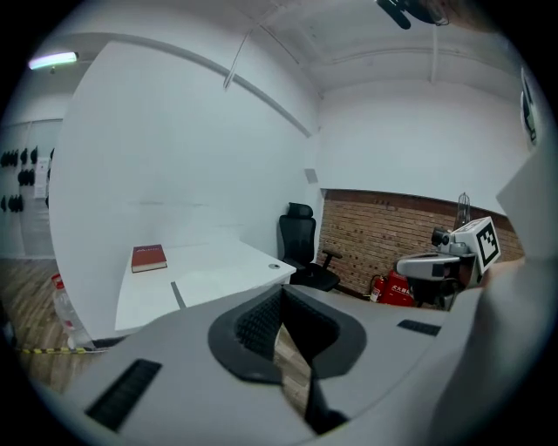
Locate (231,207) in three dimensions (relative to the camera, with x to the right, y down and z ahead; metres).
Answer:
(-0.371, -0.110, 0.985)

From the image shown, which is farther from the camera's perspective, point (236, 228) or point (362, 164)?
point (362, 164)

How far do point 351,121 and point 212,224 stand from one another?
6.548 ft

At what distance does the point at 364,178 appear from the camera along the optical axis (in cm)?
132.9

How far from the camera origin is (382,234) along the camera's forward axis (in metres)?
1.341

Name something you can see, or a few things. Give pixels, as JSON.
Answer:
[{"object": "red book", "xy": [149, 258]}]

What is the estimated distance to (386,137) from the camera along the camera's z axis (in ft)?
3.613

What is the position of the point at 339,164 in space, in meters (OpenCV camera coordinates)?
(0.764, -0.732, 1.502)

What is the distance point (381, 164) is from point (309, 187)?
93.6 cm

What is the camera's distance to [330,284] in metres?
1.124

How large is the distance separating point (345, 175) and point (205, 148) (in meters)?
1.501

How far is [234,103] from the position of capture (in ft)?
2.600

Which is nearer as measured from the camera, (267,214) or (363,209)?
(267,214)

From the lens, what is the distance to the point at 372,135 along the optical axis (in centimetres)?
120.0

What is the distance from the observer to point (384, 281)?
1.208 meters

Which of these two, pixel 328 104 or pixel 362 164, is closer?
pixel 362 164

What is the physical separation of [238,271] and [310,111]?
80.14 inches

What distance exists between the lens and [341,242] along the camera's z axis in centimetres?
168.1
